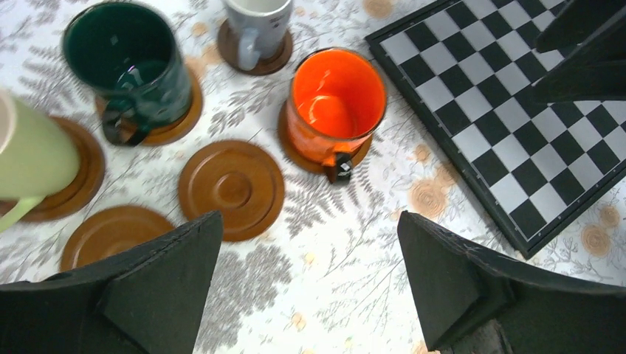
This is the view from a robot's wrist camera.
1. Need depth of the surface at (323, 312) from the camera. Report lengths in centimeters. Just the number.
32.2
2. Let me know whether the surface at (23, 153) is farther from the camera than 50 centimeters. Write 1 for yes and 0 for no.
0
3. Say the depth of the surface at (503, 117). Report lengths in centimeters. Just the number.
38.3
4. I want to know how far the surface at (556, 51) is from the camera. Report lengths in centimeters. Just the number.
42.1
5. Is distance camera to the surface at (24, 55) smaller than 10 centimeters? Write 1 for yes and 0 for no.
0
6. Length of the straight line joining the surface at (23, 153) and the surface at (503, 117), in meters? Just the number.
0.472
